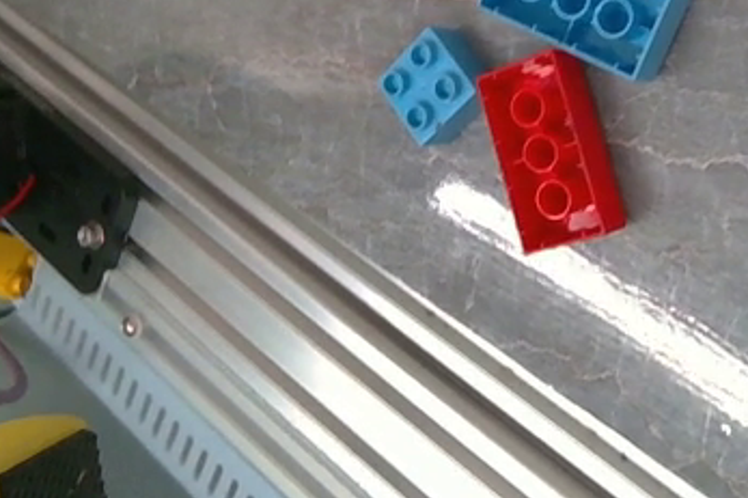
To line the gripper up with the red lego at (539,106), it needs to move 0.6 inches right.
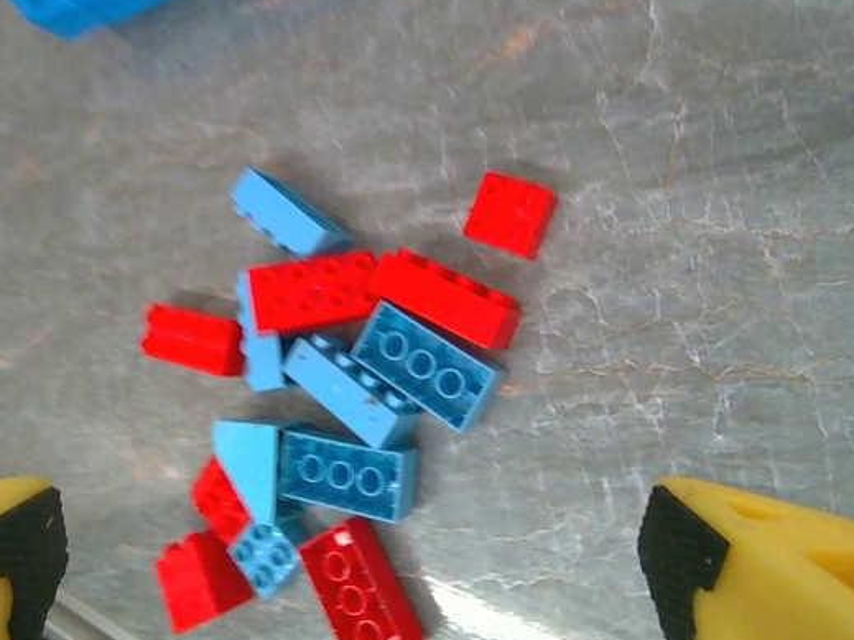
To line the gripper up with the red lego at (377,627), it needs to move 0.5 inches right.
